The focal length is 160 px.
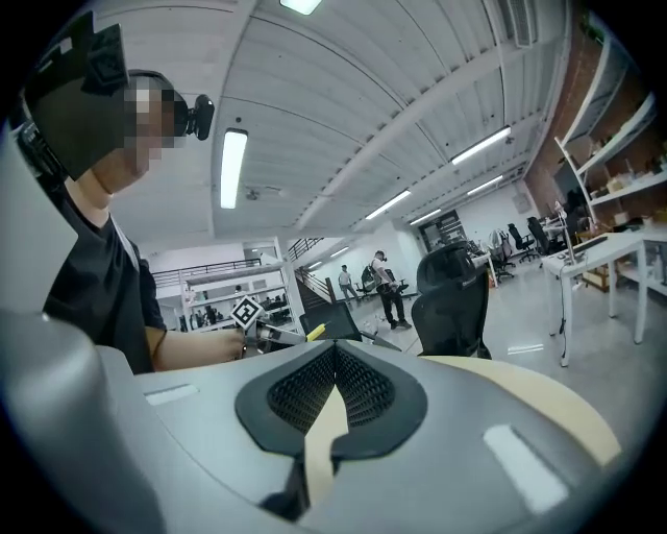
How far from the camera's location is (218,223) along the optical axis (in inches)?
103.49

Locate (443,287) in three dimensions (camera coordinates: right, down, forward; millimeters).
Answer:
(414, 101, 532)

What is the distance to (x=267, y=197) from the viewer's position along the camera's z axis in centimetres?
248.6

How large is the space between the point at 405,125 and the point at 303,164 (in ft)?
4.78

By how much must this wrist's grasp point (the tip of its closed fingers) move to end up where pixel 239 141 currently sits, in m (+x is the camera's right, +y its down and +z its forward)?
(-0.817, -1.074, 0.913)

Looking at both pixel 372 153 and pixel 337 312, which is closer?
pixel 337 312

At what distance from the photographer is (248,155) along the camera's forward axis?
1.55 meters

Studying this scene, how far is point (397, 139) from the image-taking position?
1895 millimetres

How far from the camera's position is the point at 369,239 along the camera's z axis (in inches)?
202.90

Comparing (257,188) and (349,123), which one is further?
(257,188)

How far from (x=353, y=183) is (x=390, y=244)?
2.61m

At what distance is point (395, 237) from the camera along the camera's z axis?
4640 mm

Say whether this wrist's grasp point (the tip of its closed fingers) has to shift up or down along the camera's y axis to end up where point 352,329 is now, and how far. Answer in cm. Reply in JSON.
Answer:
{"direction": "down", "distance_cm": 58.9}

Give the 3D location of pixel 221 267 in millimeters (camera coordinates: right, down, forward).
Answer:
(-6158, 347, 7366)

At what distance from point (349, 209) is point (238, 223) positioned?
8.554 ft

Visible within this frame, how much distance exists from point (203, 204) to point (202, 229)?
871 millimetres

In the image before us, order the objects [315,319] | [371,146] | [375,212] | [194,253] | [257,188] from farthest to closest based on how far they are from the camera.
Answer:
[194,253]
[375,212]
[257,188]
[371,146]
[315,319]

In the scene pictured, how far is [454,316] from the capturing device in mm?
529

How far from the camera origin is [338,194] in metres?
2.88

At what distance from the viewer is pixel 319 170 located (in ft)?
7.40

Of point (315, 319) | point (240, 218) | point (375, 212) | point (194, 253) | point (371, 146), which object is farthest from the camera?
point (194, 253)

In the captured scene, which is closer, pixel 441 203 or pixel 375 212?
pixel 375 212

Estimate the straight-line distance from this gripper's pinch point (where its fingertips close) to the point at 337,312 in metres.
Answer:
1.44

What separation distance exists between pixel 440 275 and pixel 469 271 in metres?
0.13

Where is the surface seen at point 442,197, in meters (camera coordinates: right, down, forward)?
(3.422, -2.039, 4.285)

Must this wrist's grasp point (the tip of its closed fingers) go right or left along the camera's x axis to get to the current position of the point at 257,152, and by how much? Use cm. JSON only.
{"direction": "left", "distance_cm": 93.7}

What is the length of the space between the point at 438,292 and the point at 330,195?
2666 mm
